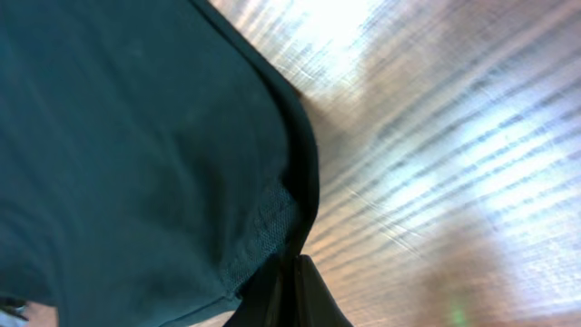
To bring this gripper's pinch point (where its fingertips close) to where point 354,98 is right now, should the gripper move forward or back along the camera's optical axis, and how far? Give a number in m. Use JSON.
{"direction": "forward", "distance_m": 0.049}

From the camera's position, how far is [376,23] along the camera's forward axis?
4.86 inches

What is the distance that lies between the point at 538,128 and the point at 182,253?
0.804ft

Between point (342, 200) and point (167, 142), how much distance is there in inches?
4.60

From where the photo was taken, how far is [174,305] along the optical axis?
0.914 ft

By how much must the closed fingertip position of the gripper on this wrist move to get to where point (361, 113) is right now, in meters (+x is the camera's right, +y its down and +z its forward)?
(0.037, -0.059, 0.052)

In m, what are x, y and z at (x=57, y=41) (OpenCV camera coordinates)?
(-0.140, -0.074, 0.177)

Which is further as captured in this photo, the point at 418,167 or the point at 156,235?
the point at 156,235

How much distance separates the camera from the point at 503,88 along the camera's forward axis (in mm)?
122

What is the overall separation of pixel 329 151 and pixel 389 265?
9.4cm

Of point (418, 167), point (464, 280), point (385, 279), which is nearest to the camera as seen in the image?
point (418, 167)

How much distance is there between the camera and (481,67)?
120 mm

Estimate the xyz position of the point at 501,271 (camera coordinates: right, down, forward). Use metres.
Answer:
(0.125, 0.063, 0.170)

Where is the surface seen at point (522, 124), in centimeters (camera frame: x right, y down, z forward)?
(10.2, -1.6, 12.6)

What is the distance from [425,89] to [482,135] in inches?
1.36

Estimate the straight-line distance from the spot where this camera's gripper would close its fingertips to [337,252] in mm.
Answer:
120

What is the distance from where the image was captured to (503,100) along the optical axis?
124 millimetres

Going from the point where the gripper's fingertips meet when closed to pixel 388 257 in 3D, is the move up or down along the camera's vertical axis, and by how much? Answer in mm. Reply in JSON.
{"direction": "down", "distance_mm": 28}

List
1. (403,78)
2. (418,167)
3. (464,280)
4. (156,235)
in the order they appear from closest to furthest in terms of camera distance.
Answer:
(403,78) < (418,167) < (464,280) < (156,235)

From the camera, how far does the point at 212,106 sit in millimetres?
165

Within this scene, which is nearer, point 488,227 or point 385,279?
point 488,227

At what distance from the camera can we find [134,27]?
0.15 metres

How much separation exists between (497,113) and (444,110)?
0.02 m

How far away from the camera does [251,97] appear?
0.16 metres

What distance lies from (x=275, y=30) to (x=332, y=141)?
63mm

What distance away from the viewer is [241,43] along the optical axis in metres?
0.14
